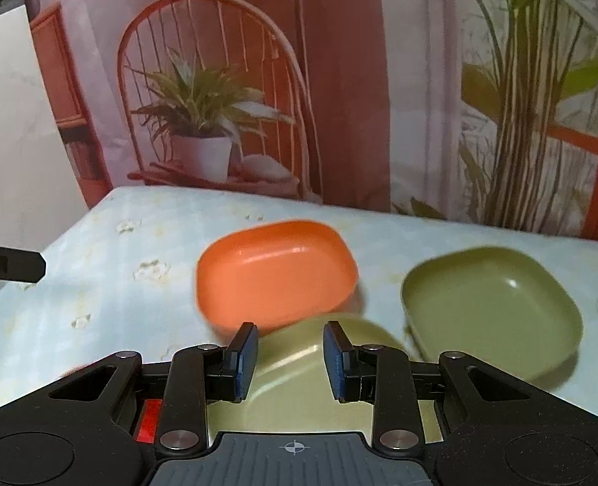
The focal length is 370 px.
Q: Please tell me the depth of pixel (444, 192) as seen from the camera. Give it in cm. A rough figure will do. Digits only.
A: 49
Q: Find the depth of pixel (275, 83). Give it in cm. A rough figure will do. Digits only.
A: 51
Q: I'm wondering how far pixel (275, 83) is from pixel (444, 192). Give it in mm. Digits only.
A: 284
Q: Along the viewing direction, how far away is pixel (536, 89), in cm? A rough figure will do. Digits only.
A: 34
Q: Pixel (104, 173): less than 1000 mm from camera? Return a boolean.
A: True
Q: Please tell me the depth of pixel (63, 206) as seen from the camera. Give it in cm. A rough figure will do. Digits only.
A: 101
